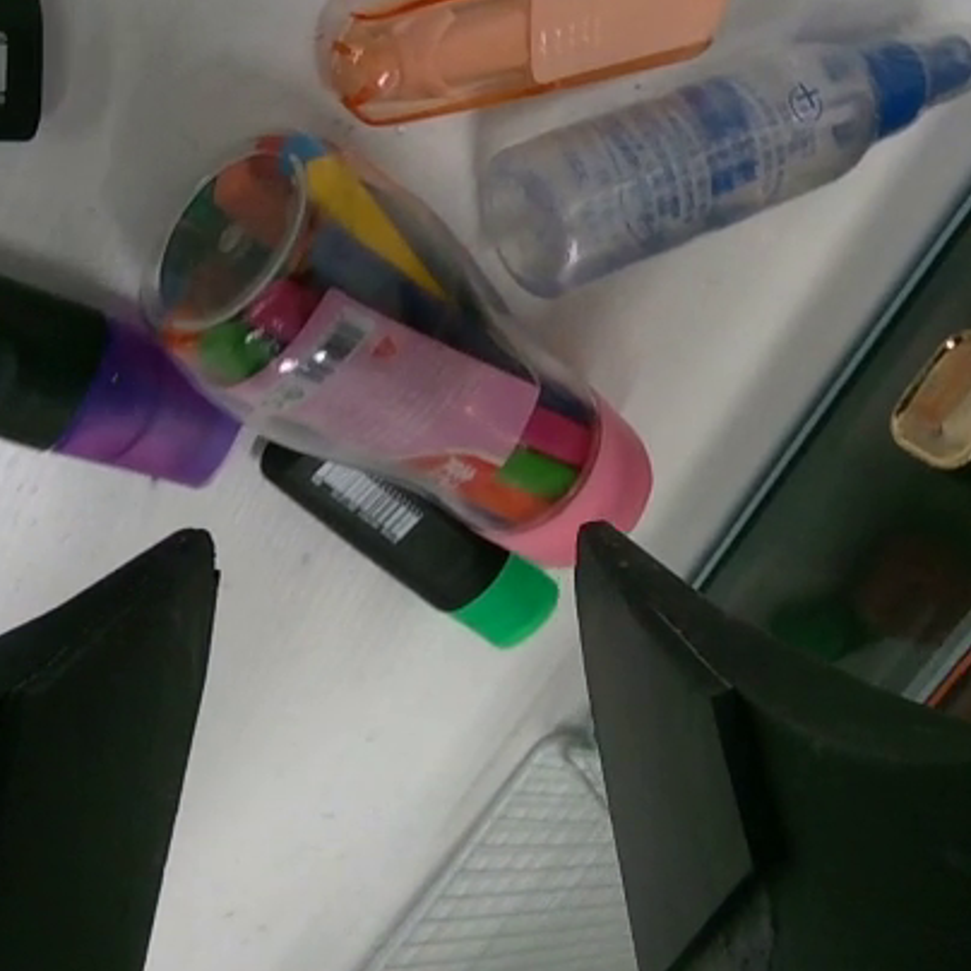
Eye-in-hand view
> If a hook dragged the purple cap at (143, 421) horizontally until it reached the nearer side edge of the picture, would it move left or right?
left
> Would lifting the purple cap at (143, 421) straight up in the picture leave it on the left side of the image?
yes
